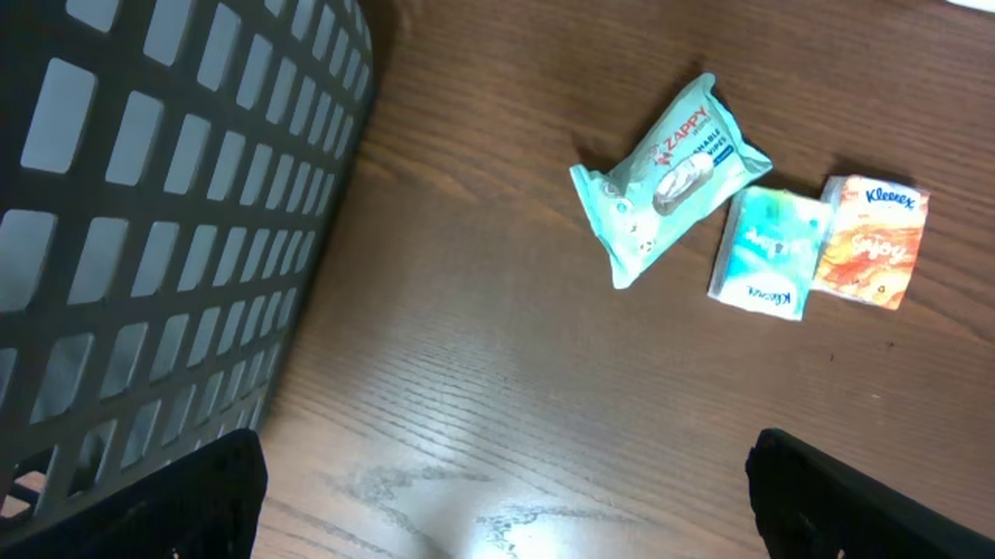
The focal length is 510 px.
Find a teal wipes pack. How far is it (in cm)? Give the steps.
Pixel: (692, 163)
Opposite edges: (594, 231), (738, 128)
Size in the image = √((738 − 594)² + (231 − 128)²) = 177 px
Actual size ≈ 10.3 cm
Distance from the camera = focal length × actual size ÷ size in the image = 510 × 10.3 ÷ 177 = 29.7 cm
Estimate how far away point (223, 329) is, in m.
0.233
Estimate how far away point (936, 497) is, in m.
0.328
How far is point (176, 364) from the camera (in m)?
0.201
